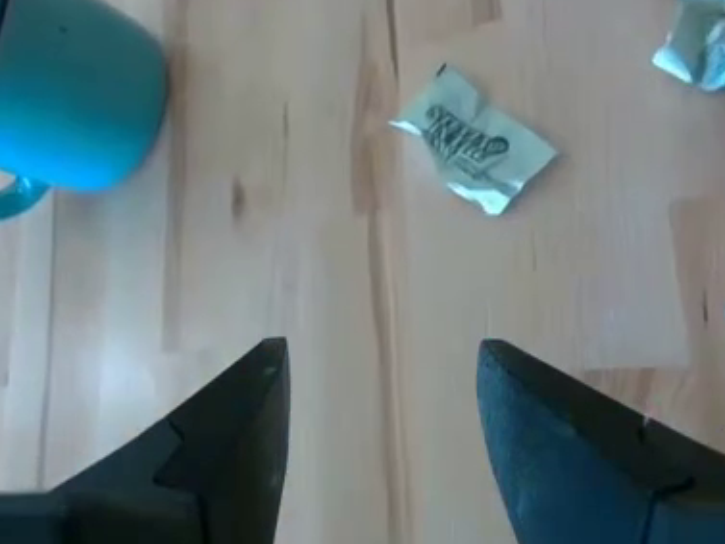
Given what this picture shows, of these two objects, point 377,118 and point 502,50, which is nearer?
point 502,50

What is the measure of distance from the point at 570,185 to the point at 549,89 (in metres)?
0.04

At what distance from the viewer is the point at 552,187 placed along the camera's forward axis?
0.21m

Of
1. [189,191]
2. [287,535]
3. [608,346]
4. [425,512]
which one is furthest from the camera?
[189,191]

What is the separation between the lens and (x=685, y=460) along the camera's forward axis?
67 mm

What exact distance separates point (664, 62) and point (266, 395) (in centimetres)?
16.7

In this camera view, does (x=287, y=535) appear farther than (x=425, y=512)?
Yes

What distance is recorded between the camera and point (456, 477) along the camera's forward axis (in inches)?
8.26

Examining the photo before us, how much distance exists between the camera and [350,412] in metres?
0.23

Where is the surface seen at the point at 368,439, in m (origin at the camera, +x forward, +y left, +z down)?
(0.229, -0.002, 0.061)

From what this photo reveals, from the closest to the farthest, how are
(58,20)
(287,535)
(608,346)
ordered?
(608,346), (287,535), (58,20)

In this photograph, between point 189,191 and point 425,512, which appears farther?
point 189,191

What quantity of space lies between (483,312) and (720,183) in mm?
80

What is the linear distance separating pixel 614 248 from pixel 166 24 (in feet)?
0.85

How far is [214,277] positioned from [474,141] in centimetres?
13.2

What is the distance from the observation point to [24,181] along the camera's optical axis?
328 mm

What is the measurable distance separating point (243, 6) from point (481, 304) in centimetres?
19.3

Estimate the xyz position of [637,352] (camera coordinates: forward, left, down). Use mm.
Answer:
(188, -81, 24)

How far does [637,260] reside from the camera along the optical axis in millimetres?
192

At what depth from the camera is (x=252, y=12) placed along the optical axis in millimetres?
296

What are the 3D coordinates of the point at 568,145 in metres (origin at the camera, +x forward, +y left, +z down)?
(0.208, -0.068, -0.042)

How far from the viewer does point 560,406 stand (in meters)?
0.08

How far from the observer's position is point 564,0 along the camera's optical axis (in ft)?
0.71
